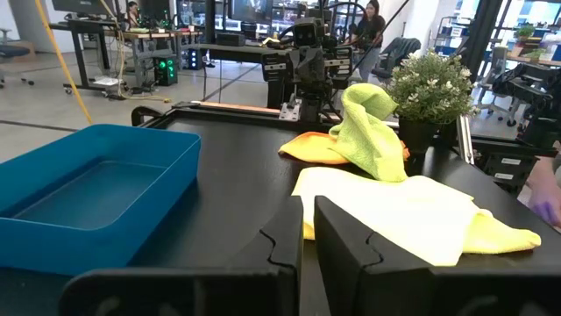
[INFO] pixel (149, 91) camera distance (cm): 403.3
[INFO] pixel (191, 25) depth value (cm): 456.0
[INFO] distance from camera to pixel (263, 209) (cm): 40.5
[INFO] pixel (313, 92) vs pixel (544, 249) closest: pixel (544, 249)
[INFO] real distance pixel (206, 241) to pixel (263, 209) (cm): 9.7
[INFO] viewer distance to pixel (81, 222) (cm): 34.4
